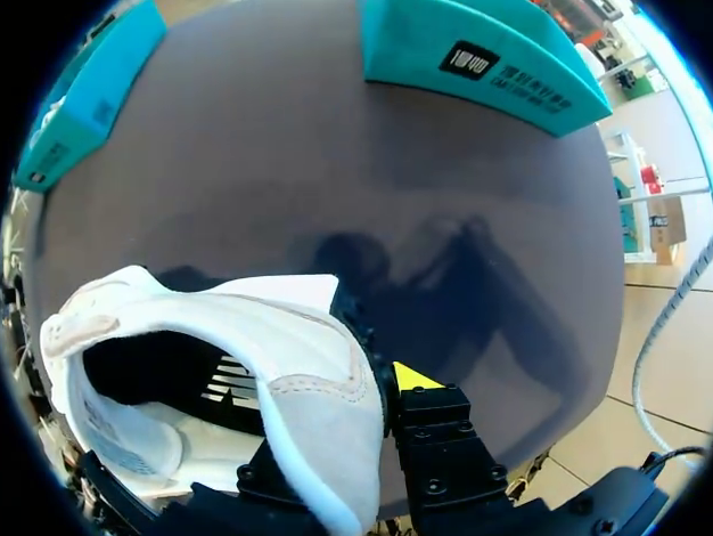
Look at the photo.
Work out how much farther the surface at [245, 135] lies from the camera than the surface at [434, 436] does. (Unit: cm) -> 14.4 centimetres.
the depth at the surface at [379, 256] in cm? -> 22.7 centimetres.
Can you see whether the surface at [538, 260] or the surface at [403, 388] is farther from the camera? -> The surface at [538, 260].
Quick one: depth of the surface at [431, 235] in cm? -> 23.4 centimetres.
Estimate the camera's range to the surface at [363, 268]. (Unit: cm) -> 22.5 centimetres.
For the log: distance between the surface at [403, 388] and the surface at [434, 436] in cm? -> 2.9 centimetres.
How long would a straight line from the surface at [538, 260] to the surface at [431, 235] be in cm? -> 17.2 centimetres.
